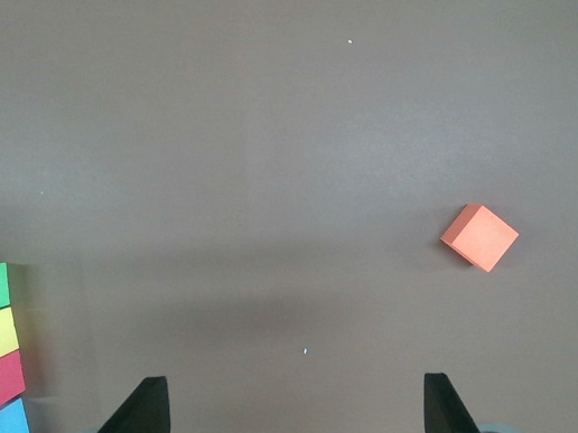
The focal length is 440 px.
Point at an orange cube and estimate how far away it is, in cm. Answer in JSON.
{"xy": [477, 234], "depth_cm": 53.1}
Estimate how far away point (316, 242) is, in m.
0.598
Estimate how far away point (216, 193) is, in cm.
59.7
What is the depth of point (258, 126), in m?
0.589
